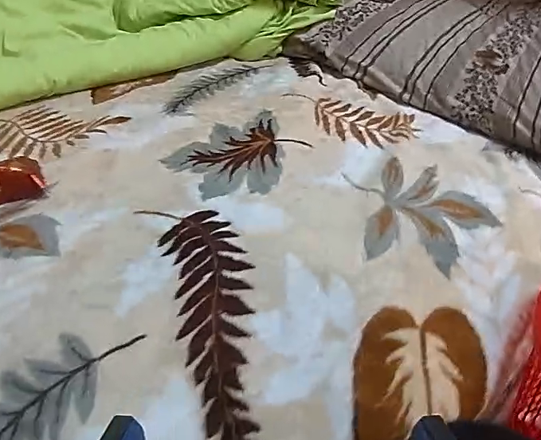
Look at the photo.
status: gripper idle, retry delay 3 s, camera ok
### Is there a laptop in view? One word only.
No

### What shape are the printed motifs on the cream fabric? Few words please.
Leaf shapes

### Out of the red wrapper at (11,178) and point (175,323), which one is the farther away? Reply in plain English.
It would be the red wrapper at (11,178).

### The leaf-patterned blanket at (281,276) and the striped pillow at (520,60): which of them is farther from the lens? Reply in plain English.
The striped pillow is more distant.

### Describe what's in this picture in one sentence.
A cream bedspread printed with brown and grey leaves, with bright green fabric and a striped pillow at the top and red items at the left and right edges.

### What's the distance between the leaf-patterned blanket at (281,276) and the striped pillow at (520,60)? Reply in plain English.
Looks like 49.7 cm.

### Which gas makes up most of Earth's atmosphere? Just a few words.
Nitrogen gas

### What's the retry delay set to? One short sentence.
The retry delay is 3 s.

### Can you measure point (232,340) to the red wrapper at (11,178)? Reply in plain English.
Just about 24.6 cm.

